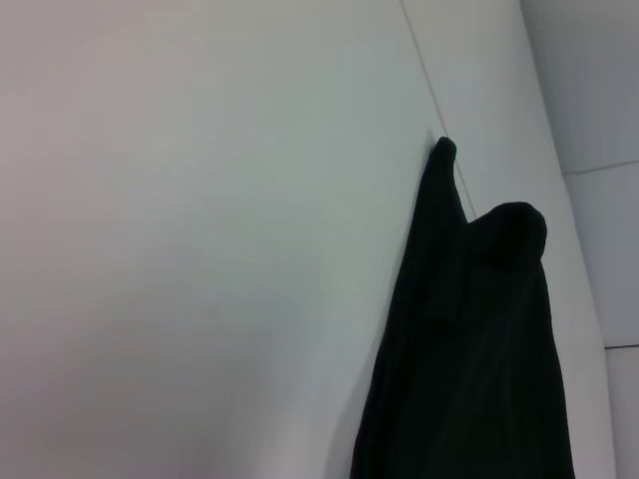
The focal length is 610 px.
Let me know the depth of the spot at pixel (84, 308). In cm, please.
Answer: Around 11.5 cm
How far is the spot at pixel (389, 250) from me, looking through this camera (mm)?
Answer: Around 265 mm
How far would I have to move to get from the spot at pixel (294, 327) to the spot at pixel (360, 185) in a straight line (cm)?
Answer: Around 8.5 cm
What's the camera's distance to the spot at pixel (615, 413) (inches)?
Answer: Around 41.3 in
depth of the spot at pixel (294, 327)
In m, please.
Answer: Around 0.183 m
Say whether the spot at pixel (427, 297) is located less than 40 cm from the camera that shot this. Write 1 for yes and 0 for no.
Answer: 1
